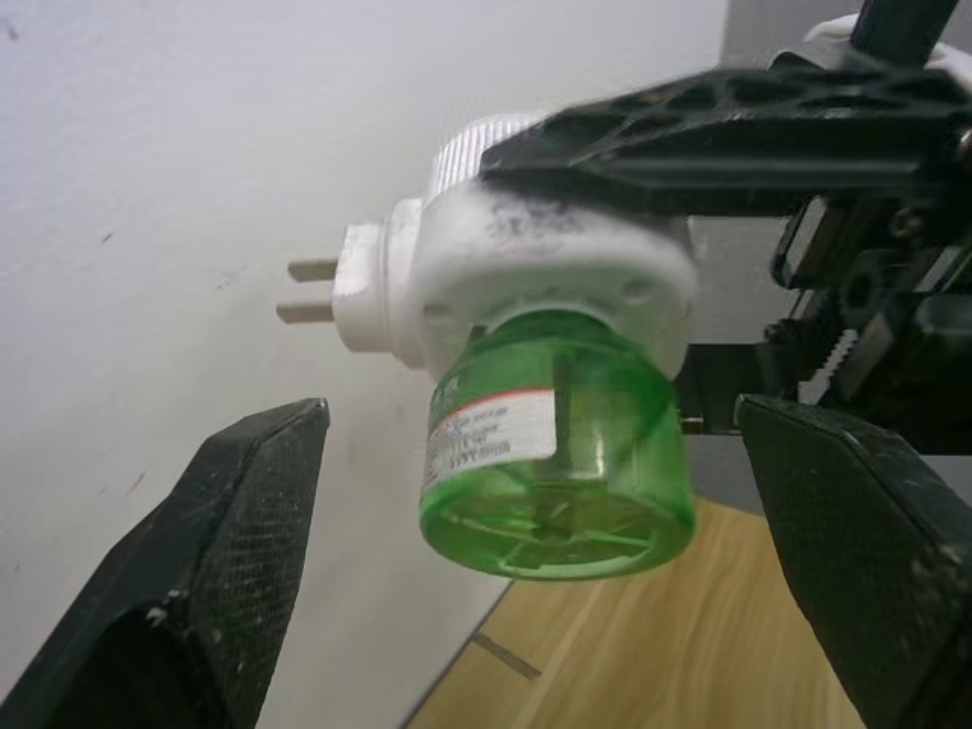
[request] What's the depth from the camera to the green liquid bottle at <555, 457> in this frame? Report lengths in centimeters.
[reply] 8 cm.
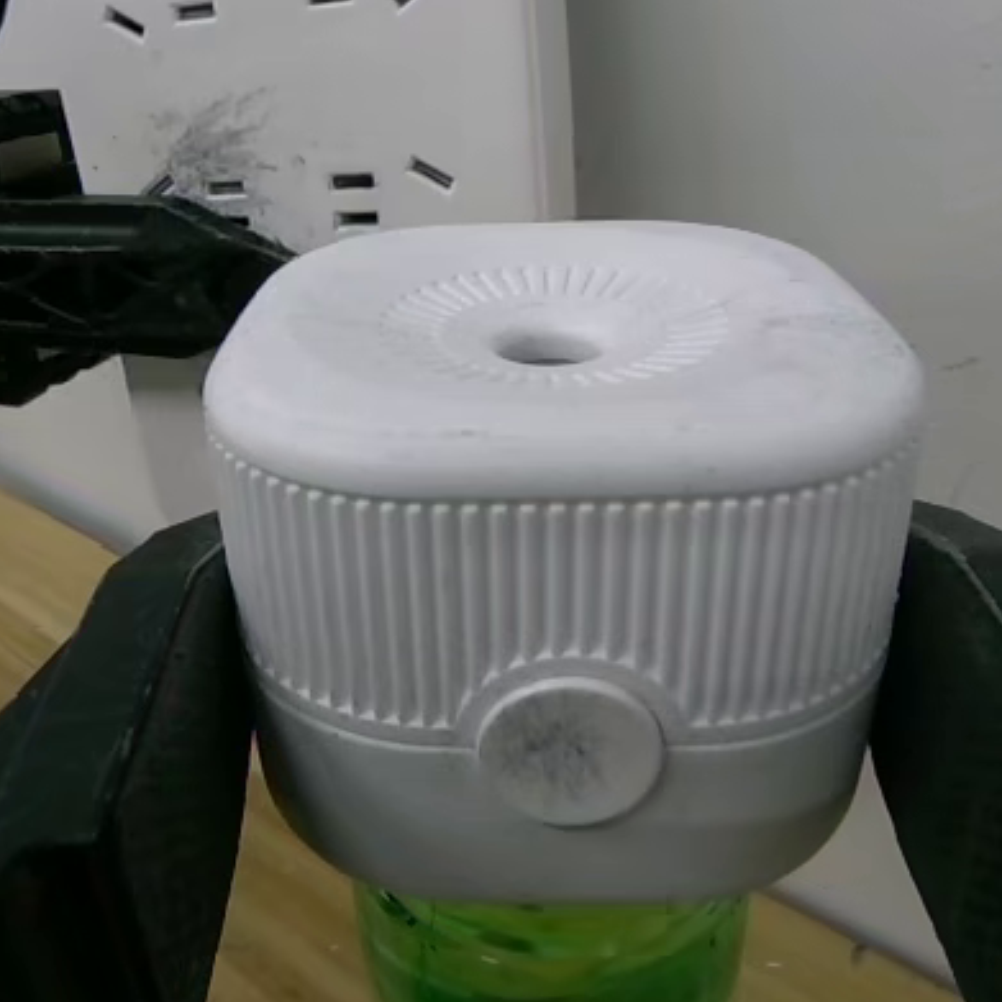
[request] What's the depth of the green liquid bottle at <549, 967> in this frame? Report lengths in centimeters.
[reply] 9 cm.
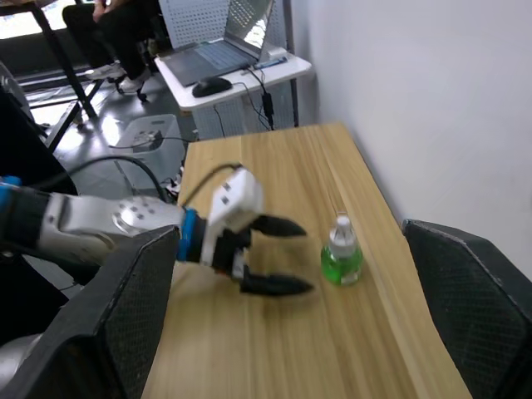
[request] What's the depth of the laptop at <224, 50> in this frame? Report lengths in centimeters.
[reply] 111 cm.
